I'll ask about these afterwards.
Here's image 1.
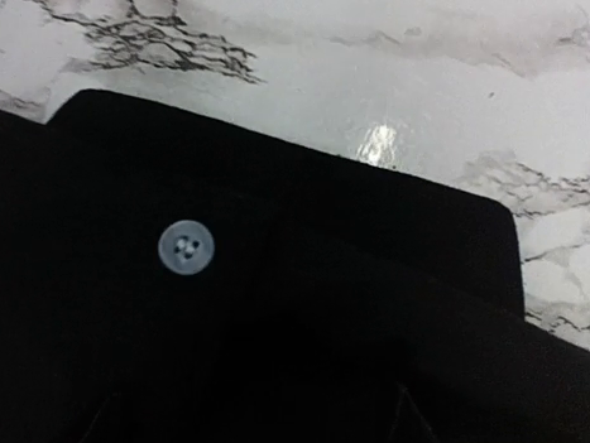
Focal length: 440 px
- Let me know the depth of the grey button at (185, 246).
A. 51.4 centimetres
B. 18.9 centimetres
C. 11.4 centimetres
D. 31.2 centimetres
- C
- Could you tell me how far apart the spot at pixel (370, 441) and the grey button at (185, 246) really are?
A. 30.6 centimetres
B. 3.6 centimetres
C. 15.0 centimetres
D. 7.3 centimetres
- D
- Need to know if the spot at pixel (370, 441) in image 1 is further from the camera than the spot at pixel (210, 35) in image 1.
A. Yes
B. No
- B
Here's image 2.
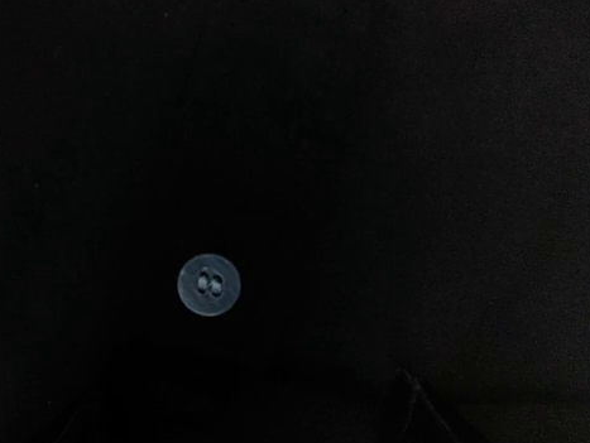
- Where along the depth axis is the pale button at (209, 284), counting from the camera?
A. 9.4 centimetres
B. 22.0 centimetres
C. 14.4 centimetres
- A
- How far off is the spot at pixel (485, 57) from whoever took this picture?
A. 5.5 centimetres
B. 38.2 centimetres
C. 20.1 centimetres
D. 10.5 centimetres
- D
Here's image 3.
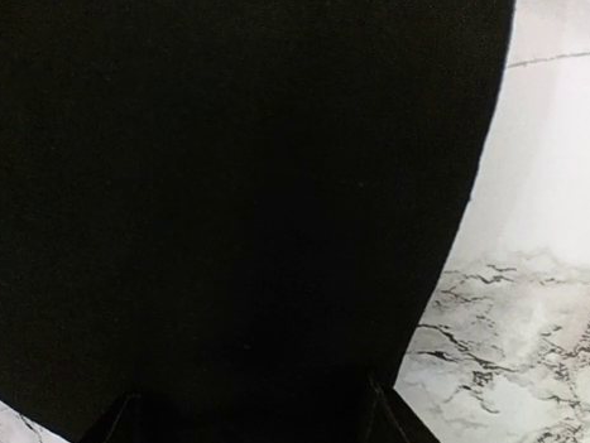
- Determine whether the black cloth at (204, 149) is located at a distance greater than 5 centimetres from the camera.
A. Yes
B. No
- A
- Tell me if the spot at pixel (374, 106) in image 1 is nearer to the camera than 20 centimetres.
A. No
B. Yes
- B
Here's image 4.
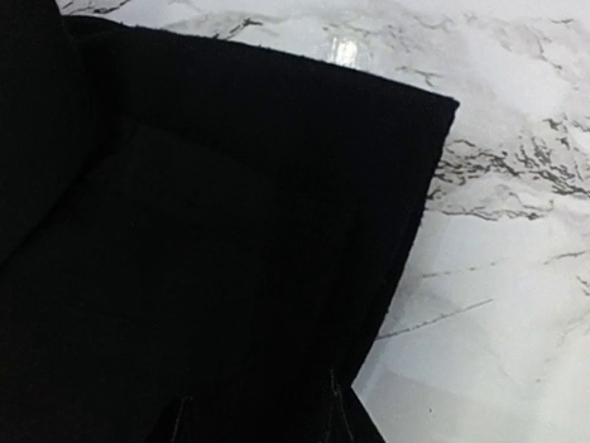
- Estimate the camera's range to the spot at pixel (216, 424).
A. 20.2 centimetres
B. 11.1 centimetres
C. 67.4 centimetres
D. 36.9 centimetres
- B
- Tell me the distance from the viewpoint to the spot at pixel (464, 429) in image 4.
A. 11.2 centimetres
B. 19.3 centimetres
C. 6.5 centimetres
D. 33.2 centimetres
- A
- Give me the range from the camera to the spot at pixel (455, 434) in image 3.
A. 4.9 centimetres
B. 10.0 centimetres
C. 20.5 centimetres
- B
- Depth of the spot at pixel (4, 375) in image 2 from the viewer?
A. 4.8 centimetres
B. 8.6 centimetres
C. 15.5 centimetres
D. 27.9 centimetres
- B
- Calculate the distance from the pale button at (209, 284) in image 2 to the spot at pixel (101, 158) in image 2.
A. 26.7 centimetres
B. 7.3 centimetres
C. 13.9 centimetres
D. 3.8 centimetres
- D
